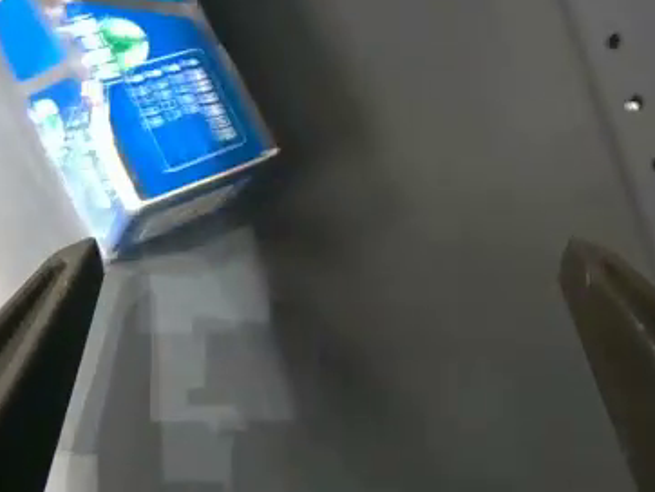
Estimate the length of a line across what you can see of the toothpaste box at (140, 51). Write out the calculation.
Real size ≈ 5.0 cm
Opposite edges: (27, 111), (203, 18)
Apparent size = √((203 − 27)² + (111 − 18)²) = 199 px
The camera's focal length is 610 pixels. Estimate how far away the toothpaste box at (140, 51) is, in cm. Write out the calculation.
Depth = focal length × real size / apparent size = 610 × 5.0 / 199 = 15.3 cm
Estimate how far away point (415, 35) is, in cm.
22.9
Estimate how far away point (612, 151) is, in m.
0.245
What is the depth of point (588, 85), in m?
0.247
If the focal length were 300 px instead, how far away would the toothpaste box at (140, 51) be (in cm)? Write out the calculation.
Depth = focal length × real size / apparent size = 300 × 5.0 / 199 = 7.5 cm
